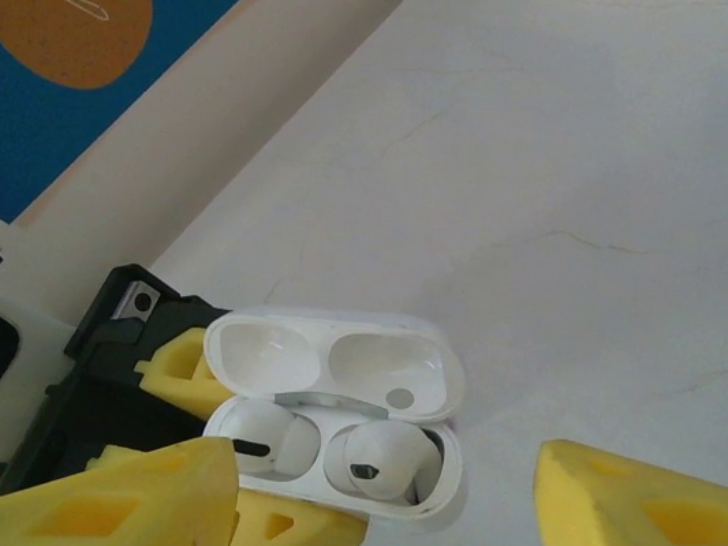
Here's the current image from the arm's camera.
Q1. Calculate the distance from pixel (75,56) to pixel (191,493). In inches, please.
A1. approx. 25 inches

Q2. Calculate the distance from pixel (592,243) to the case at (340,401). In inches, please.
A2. approx. 14 inches

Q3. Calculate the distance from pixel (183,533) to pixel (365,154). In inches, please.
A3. approx. 22 inches

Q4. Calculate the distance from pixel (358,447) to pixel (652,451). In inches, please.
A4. approx. 11 inches

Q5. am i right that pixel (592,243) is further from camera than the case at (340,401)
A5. yes

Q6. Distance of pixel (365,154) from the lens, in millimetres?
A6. approx. 599 millimetres

